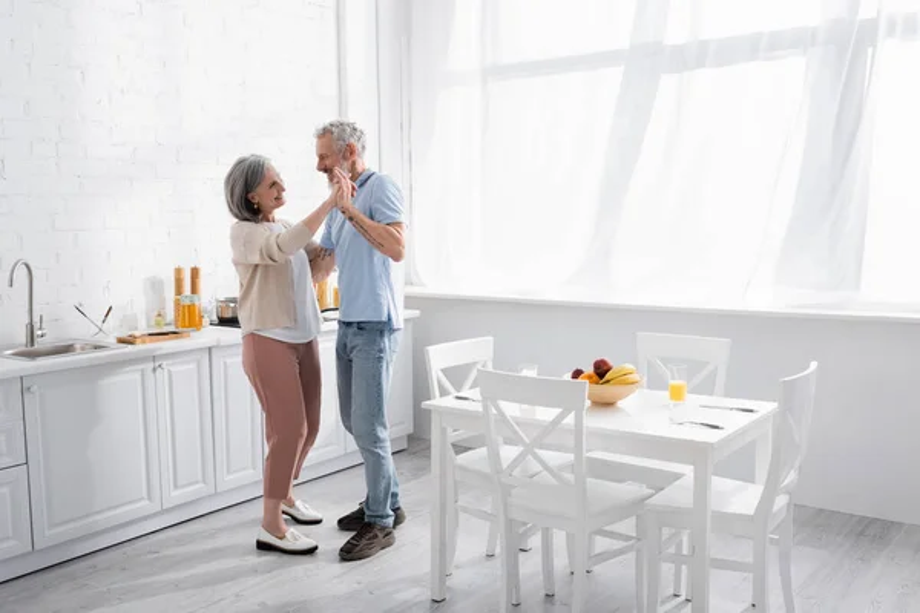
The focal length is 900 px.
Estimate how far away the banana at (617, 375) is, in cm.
287.5
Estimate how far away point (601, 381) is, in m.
2.873
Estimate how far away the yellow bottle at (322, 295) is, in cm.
472.3
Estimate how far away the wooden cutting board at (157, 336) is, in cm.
368.6
